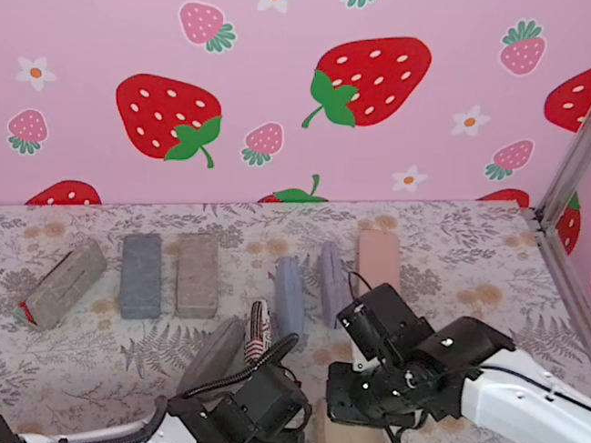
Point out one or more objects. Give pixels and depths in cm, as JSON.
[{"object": "grey case mint interior", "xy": [196, 278], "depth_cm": 110.5}]
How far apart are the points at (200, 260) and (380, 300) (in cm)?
50.2
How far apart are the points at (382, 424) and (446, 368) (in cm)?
20.4
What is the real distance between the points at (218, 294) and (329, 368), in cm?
36.0
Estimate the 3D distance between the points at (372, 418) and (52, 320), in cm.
53.0
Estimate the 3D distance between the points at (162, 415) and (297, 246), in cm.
65.2
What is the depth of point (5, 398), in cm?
100.0
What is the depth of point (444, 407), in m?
0.595
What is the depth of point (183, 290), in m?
1.091
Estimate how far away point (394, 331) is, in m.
0.651
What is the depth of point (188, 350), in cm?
105.1
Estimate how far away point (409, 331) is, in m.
0.654
